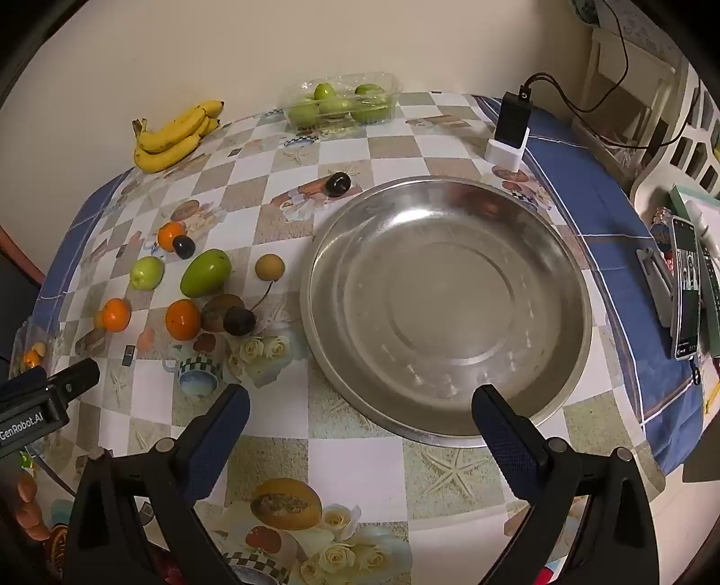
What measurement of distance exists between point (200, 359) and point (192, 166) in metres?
0.37

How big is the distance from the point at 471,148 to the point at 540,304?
246 millimetres

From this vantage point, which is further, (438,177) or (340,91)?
(340,91)

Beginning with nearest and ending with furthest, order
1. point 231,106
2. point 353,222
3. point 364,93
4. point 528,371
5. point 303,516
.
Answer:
1. point 303,516
2. point 528,371
3. point 353,222
4. point 364,93
5. point 231,106

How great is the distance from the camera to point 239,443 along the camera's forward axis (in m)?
0.18

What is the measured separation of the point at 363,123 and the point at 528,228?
29.3cm

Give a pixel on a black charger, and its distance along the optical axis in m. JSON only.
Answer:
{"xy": [511, 128], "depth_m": 0.247}

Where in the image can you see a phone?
[686, 288]

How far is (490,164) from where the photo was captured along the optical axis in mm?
297

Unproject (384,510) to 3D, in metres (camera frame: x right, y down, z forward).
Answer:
(0.017, 0.134, 0.148)

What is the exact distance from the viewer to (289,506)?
152 mm

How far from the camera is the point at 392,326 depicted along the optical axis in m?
0.21

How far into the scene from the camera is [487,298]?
216 millimetres

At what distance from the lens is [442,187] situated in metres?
0.24

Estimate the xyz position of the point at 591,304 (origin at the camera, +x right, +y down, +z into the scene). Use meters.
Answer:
(0.227, -0.005, 0.198)

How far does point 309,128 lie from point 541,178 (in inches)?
13.92

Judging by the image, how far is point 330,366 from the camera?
0.561ft

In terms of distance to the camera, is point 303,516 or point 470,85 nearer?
point 303,516

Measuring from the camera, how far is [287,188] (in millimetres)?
302
